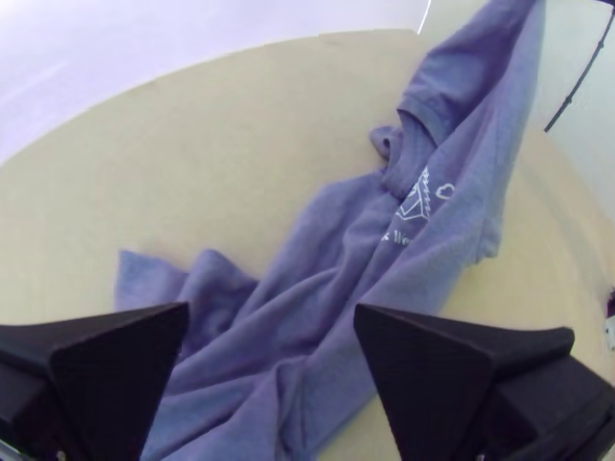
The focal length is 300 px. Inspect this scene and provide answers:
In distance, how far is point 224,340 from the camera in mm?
153

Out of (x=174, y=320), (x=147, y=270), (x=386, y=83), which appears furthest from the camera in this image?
(x=386, y=83)

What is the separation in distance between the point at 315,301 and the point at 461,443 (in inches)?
5.22

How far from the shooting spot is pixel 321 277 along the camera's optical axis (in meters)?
0.18

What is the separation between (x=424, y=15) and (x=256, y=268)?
1.02 meters

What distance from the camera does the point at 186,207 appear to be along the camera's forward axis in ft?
0.72

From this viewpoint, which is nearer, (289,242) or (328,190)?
(289,242)

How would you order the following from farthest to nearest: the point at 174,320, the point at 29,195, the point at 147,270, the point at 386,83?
the point at 386,83 > the point at 29,195 > the point at 147,270 > the point at 174,320

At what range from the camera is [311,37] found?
41.4 cm

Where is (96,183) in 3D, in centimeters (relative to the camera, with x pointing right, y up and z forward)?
(-18.9, 4.5, 21.5)

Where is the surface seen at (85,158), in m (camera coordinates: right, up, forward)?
(-0.219, 0.075, 0.227)

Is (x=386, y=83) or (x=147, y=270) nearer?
(x=147, y=270)

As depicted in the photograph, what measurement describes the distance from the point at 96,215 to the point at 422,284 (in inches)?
9.69

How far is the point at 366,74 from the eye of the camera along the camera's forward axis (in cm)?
37.1

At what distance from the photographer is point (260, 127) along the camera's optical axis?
0.28 metres

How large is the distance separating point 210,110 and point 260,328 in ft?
0.76

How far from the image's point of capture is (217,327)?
166mm

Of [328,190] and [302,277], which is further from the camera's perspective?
[328,190]

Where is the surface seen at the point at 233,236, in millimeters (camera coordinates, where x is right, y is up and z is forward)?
(-54, -4, 213)

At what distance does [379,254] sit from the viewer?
0.19m

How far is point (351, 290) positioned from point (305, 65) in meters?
0.32

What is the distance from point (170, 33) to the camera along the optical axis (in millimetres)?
360

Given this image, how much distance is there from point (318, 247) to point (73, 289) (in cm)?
18.7
